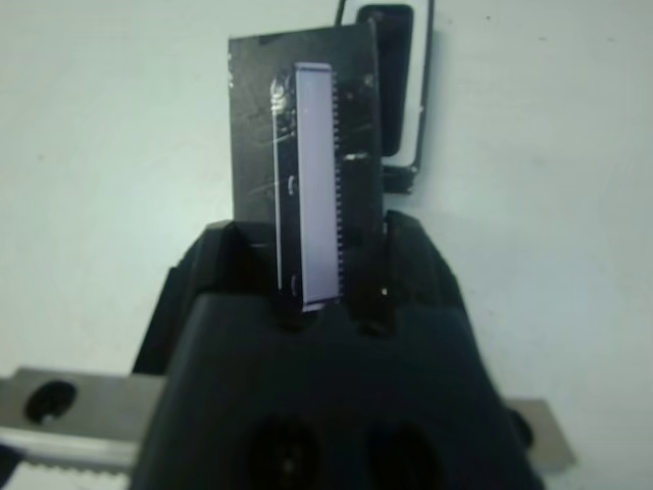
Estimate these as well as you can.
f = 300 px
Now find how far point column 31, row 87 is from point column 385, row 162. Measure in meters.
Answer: 0.275 m
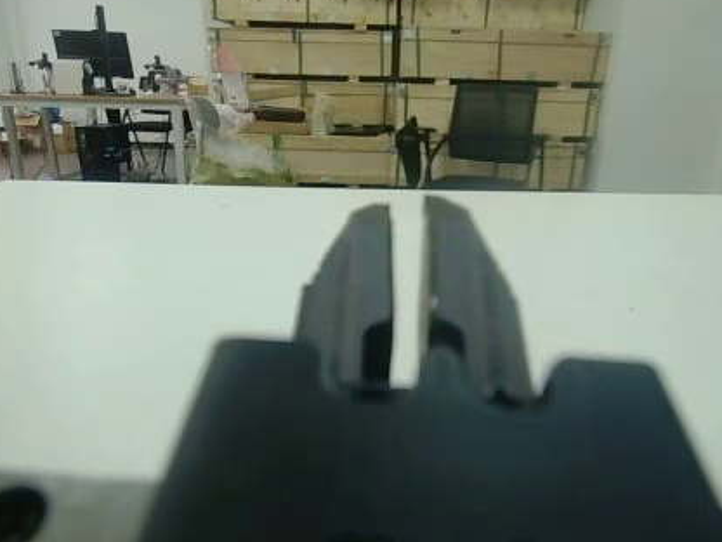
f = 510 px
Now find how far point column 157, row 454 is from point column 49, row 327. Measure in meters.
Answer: 0.141 m
